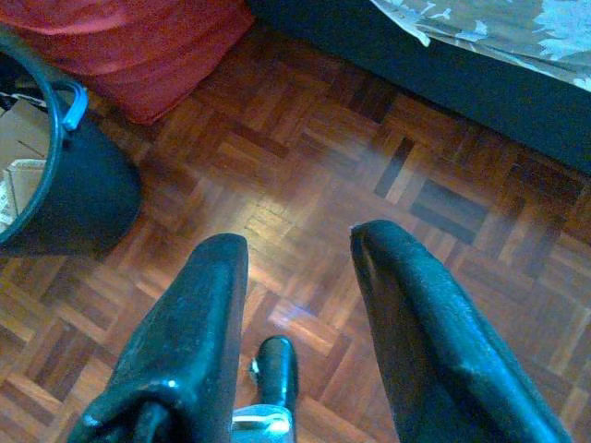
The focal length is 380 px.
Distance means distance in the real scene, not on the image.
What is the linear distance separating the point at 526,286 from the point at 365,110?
43.4 centimetres

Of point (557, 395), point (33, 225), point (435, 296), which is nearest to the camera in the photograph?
point (435, 296)

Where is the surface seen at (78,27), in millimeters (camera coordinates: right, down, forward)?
(-285, -255, 494)

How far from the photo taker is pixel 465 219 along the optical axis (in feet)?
2.216

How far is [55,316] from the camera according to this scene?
0.704 metres

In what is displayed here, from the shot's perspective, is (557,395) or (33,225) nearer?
(33,225)

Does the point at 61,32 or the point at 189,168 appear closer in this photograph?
the point at 61,32

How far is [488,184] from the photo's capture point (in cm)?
67.8

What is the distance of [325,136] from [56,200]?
1.498ft

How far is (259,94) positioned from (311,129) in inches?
5.09

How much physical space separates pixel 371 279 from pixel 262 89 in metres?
0.708

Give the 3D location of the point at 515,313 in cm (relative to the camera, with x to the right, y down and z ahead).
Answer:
(39.4, 16.8, 64.9)

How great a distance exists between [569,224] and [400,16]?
47.9 centimetres

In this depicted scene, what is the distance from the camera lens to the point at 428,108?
2.312 feet

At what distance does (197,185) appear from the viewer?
0.720 meters

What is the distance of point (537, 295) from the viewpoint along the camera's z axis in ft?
2.126

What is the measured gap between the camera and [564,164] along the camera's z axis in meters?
0.674

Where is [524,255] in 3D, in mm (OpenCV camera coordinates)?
(416, 67, 659)

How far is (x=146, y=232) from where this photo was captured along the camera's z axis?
714 mm

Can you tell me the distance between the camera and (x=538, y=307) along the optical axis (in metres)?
0.646

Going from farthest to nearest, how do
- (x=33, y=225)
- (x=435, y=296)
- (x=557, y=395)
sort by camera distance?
(x=557, y=395), (x=33, y=225), (x=435, y=296)

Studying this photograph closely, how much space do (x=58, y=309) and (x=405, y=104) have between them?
770 millimetres

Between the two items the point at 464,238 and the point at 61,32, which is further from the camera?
the point at 464,238
